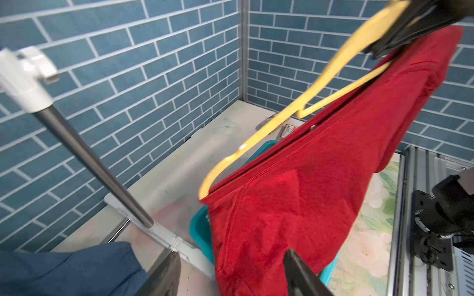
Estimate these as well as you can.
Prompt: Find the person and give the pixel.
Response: no person in this image

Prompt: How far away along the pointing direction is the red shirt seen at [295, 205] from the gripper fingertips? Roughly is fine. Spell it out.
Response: sixteen centimetres

